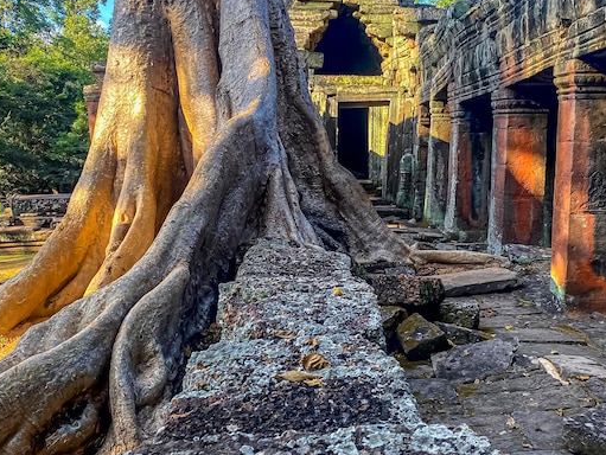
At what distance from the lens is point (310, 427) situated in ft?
4.80

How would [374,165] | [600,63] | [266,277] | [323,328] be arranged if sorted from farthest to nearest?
1. [374,165]
2. [600,63]
3. [266,277]
4. [323,328]

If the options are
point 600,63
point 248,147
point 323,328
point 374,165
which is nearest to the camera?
point 323,328

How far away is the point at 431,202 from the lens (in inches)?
440

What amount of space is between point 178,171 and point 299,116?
128 cm

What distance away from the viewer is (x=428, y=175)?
11.3m

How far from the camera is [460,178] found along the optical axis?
930 centimetres

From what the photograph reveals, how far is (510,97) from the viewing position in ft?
22.7

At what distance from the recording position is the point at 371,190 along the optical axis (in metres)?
16.2

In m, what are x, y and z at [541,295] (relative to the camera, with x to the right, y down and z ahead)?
(2.37, 0.68, 5.77)

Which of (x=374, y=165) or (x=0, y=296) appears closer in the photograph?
(x=0, y=296)

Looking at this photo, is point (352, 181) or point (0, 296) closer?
point (0, 296)

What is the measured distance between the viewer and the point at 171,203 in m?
5.15

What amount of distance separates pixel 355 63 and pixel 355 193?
15449 millimetres

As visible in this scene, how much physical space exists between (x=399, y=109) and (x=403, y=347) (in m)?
11.0

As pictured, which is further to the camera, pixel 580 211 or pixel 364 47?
pixel 364 47

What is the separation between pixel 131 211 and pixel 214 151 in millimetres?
1054

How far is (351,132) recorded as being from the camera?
871 inches

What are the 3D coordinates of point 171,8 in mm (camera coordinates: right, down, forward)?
(-1188, -1978, 5296)

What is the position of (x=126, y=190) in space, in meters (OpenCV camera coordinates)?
(-1.39, -0.29, 4.64)

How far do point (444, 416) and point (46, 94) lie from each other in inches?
786

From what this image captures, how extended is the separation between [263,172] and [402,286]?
134 centimetres

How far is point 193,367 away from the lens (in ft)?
5.90
